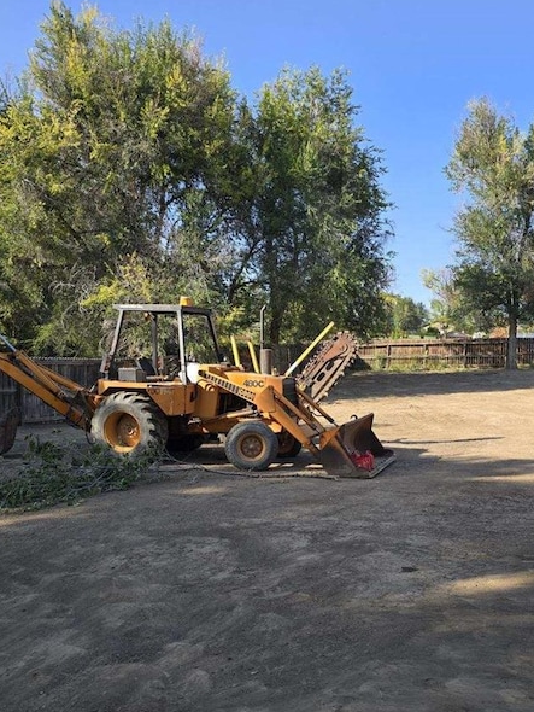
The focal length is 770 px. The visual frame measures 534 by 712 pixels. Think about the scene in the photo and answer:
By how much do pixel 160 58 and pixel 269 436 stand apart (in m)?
17.5

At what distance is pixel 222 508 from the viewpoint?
8539 millimetres

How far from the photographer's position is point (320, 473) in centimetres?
1074

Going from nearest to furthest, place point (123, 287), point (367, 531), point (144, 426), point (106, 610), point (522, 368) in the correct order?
point (106, 610) → point (367, 531) → point (144, 426) → point (123, 287) → point (522, 368)

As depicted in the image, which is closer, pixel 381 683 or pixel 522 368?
pixel 381 683

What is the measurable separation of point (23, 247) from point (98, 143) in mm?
3880

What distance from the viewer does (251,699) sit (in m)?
3.83

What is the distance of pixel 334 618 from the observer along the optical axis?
496 cm

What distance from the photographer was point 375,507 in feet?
27.4

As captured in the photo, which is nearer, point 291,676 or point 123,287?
point 291,676

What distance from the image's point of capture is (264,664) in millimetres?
4327

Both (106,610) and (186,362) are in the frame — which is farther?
(186,362)

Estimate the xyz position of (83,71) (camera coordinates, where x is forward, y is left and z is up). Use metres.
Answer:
(23.82, 5.37, 8.33)

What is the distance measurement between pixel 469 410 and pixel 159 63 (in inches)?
554

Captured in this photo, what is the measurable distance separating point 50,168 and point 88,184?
1170 mm

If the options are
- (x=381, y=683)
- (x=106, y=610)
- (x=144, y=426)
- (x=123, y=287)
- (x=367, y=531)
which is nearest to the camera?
(x=381, y=683)

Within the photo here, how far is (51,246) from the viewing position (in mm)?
24521

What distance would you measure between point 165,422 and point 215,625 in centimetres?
679

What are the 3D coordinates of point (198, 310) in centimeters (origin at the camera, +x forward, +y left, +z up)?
(1180, 103, 67)

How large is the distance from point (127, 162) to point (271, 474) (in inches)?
613

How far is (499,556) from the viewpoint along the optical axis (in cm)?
620

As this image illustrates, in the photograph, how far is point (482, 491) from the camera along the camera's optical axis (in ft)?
29.8

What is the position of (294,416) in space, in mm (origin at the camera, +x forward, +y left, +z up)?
(10813, -393, -861)
